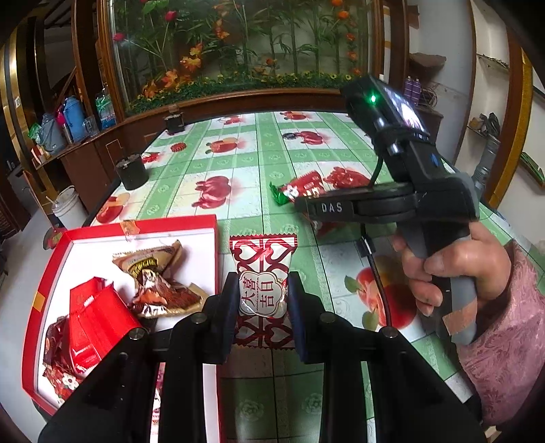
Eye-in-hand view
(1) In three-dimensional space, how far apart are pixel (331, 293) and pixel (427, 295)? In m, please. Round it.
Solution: They're about 0.10 meters apart.
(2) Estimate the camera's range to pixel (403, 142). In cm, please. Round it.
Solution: It's roughly 9 centimeters from the lens.
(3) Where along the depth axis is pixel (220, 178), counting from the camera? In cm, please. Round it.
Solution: The depth is 35 centimeters.
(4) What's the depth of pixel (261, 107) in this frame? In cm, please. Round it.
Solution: It's 116 centimeters away.
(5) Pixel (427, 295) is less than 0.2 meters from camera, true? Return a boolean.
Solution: True
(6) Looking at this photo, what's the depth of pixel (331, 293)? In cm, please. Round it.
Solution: Pixel (331, 293) sits about 19 centimeters away.
